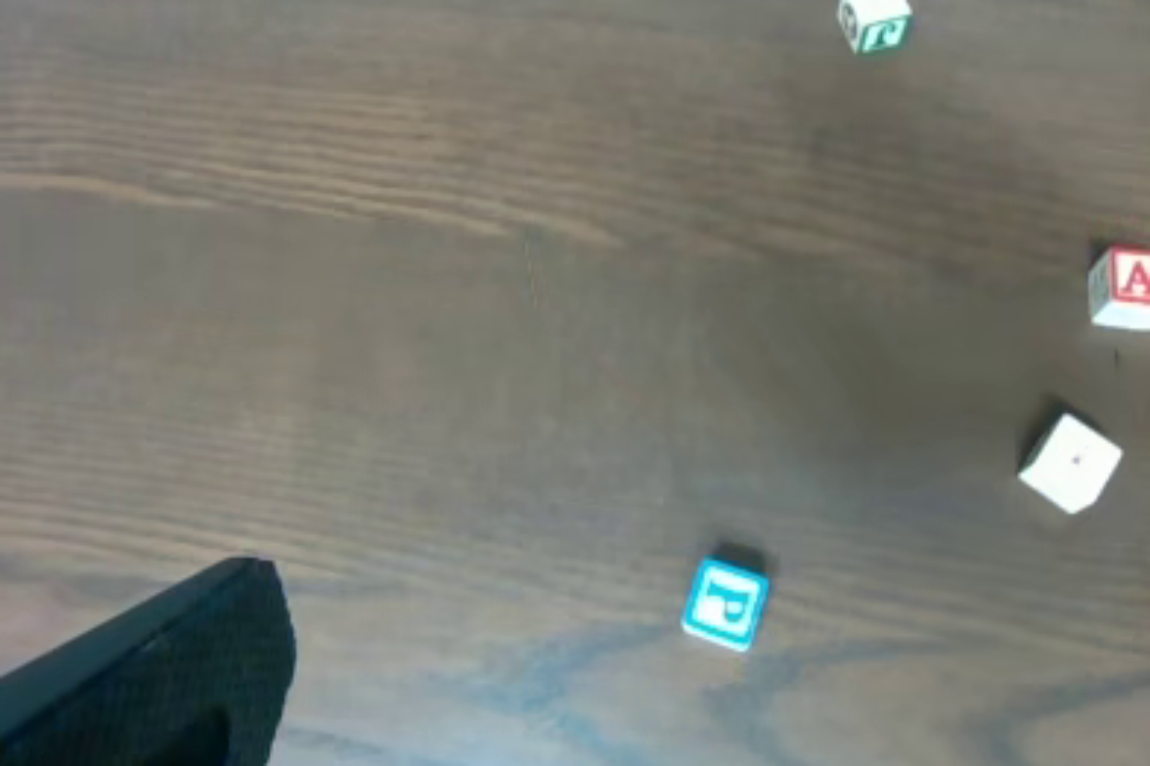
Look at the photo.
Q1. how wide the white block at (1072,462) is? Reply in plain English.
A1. Edge to edge, the white block at (1072,462) spans 0.033 m.

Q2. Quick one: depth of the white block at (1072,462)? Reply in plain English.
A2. The z-distance from the camera to the white block at (1072,462) is 0.431 m.

